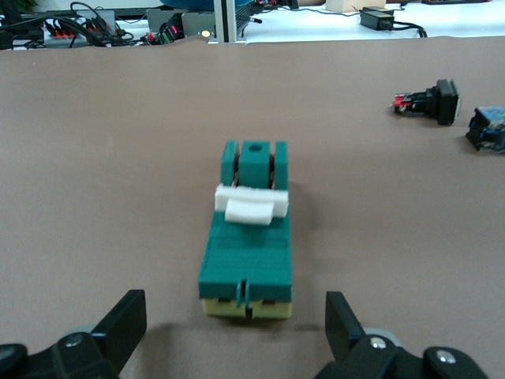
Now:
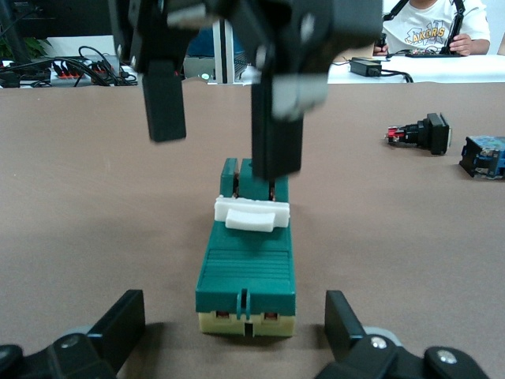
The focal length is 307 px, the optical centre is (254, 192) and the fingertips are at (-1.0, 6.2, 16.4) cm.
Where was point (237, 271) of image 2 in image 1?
[237, 261]
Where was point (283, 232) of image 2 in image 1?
[282, 220]
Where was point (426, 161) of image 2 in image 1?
[432, 133]
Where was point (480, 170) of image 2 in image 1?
[486, 143]
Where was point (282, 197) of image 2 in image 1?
[282, 182]
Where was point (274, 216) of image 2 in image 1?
[273, 207]
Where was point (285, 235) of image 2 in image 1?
[283, 223]
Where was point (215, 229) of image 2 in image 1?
[216, 218]
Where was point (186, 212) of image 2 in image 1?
[189, 192]
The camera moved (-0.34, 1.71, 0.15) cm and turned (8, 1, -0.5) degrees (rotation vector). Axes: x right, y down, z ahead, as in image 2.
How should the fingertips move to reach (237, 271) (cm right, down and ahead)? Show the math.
Same point in image 1: (237, 261)
Lens distortion: small
Corrected for the turn = (237, 261) rotated by (-8, -1, 0.5) degrees = (230, 308)
Parallax in y = 308 - 271 = 37 px
Pixels from centre = 308 - 192 = 116 px
Depth = (focal length * move down - pixels from centre * move ahead) / parallax = (307 * 1.71 - 116 * 0.15) / 37 = (524.97 - 17.4) / 37 = 507.57 / 37 = 13.7 cm
Right of the camera = (x - centre x) * depth / focal length = (237 - 254) * 13.7 / 307 = -0.8 cm
Down from the camera = (y - centre y) * depth / focal length = (271 - 192) * 13.7 / 307 = 3.5 cm
Offset = (right, down, depth) - fingertips = (-0.8, 3.5, 13.7) - (-1.0, 6.2, 16.4) = (0.2, -2.7, -2.7) cm
Is that point where the fingertips would close? no
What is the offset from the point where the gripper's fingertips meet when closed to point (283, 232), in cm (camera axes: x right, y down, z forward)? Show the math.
Same point in image 1: (282, 220)
Lens distortion: small
Corrected for the turn = (282, 220) rotated by (-8, -1, 0.5) degrees = (277, 264)
Parallax in y = 264 - 232 = 32 px
Pixels from centre = 264 - 192 = 72 px
Depth = (focal length * move down - pixels from centre * move ahead) / parallax = (307 * 1.71 - 72 * 0.15) / 32 = (524.97 - 10.8) / 32 = 514.17 / 32 = 16.1 cm
Right of the camera = (x - centre x) * depth / focal length = (283 - 254) * 16.1 / 307 = 1.5 cm
Down from the camera = (y - centre y) * depth / focal length = (232 - 192) * 16.1 / 307 = 2.1 cm
Offset = (right, down, depth) - fingertips = (1.5, 2.1, 16.1) - (-1.0, 6.2, 16.4) = (2.5, -4.1, -0.3) cm
Is that point where the fingertips would close? no
